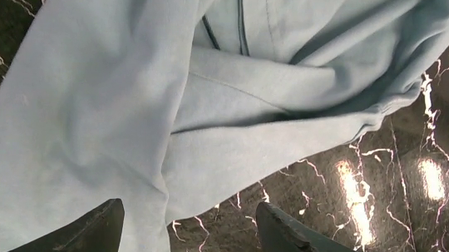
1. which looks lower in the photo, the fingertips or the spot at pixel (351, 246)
the spot at pixel (351, 246)
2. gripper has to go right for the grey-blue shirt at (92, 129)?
no
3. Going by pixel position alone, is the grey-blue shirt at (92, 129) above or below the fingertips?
above
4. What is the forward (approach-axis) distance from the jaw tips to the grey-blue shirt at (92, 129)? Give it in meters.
0.057 m
